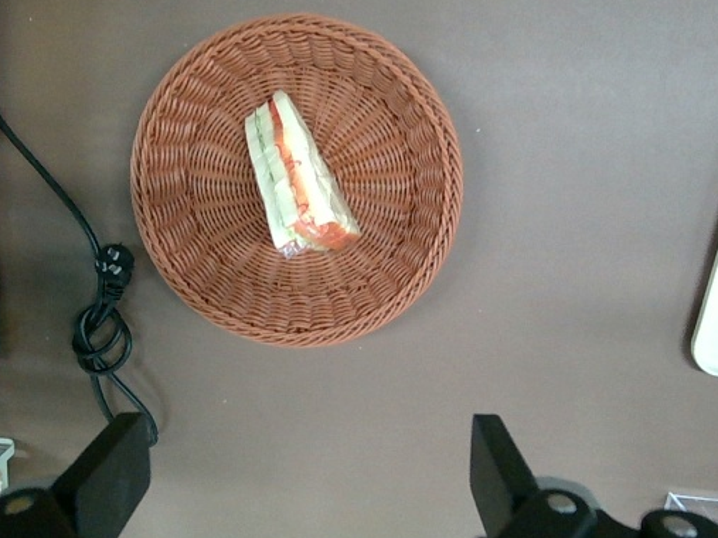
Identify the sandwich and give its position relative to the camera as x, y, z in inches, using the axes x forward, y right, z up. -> (17.0, -1.8, 2.2)
